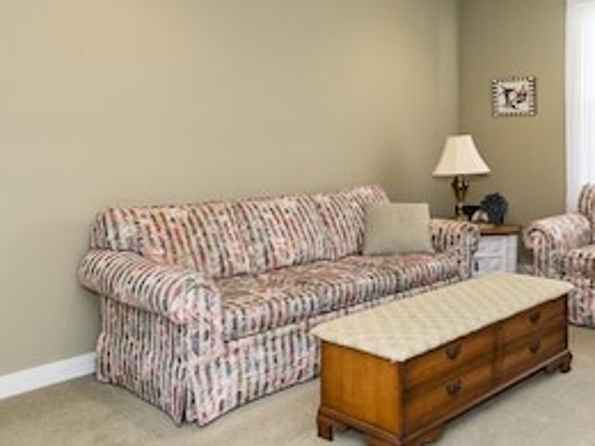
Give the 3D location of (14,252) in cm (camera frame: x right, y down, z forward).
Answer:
(-127, 12, 332)

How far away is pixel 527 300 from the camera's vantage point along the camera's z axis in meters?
2.94

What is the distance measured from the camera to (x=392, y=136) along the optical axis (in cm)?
508

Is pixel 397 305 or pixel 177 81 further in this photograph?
pixel 177 81

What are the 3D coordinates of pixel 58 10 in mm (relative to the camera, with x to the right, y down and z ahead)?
(-1132, -1044, 3313)

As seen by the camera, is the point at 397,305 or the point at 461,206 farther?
the point at 461,206

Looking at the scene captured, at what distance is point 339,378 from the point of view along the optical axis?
8.67ft

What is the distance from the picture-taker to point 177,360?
290 centimetres

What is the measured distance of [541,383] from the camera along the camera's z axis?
3124mm

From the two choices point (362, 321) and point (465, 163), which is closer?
point (362, 321)

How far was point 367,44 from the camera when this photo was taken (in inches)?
189

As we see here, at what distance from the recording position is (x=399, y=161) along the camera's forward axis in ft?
16.9

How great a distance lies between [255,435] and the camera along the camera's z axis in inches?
109

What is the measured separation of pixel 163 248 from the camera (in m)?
3.44

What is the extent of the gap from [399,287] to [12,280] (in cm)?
189

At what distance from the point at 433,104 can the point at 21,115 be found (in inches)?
129

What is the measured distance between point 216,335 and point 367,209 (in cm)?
169

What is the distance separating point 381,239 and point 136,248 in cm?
148

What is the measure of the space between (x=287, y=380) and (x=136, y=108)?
162 cm

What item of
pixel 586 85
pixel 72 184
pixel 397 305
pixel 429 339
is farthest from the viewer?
pixel 586 85

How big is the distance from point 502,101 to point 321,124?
5.76 ft

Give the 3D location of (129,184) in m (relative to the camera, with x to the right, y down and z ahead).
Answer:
(-0.86, -0.22, 3.66)

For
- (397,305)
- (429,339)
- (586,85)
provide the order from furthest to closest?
(586,85) > (397,305) > (429,339)
